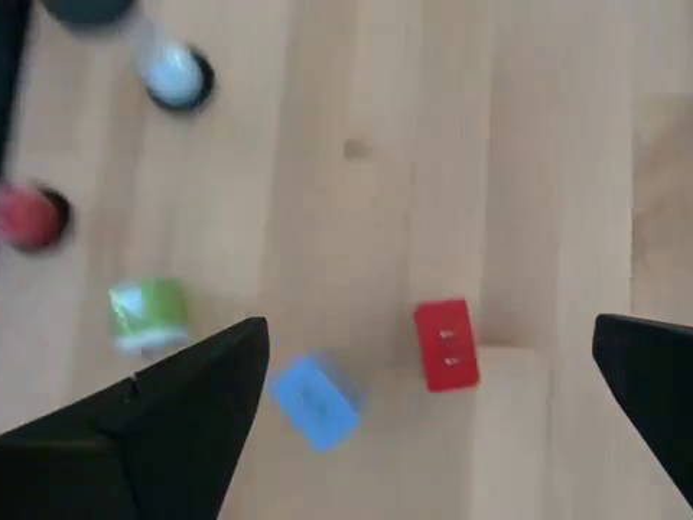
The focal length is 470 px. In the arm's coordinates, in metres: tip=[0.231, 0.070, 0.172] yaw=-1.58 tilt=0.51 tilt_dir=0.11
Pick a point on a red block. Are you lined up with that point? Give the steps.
Red block: at (442, 317)
Where the gripper would land: (430, 328)
Error right in the picture: about 0.007 m
Error up in the picture: about 0.006 m
Picture right, in the arm's axes = (cos(yaw), sin(yaw)) = (cos(-1.58), sin(-1.58)) = (-0.009, -1.000)
Picture up, in the arm's axes = (-sin(yaw), cos(yaw)) = (1.000, -0.009)
Move = error right * picture right + error up * picture up = 0.007 * (-0.009, -1.000) + 0.006 * (1.000, -0.009) = (0.006, -0.007) m
Goal = tip + move = (0.231, 0.070) + (0.006, -0.007) = (0.237, 0.063) m
Length of the move = sqrt(0.006^2 + (-0.007)^2) = 0.009 m
Lined up (within 0.02 m)? 0.009 < 0.02, so yes
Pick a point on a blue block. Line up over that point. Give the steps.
Blue block: at (306, 390)
Where the gripper would land: (430, 328)
Error right in the picture: about -0.064 m
Error up in the picture: about -0.032 m
Picture right, in the arm's axes = (cos(yaw), sin(yaw)) = (cos(-1.58), sin(-1.58)) = (-0.009, -1.000)
Picture up, in the arm's axes = (-sin(yaw), cos(yaw)) = (1.000, -0.009)
Move = error right * picture right + error up * picture up = -0.064 * (-0.009, -1.000) + (-0.032) * (1.000, -0.009) = (-0.031, 0.064) m
Goal = tip + move = (0.231, 0.070) + (-0.031, 0.064) = (0.200, 0.134) m
Length of the move = sqrt((-0.031)^2 + 0.064^2) = 0.071 m
Lined up before the move (within 0.02 m)? 0.071 >= 0.02, so no
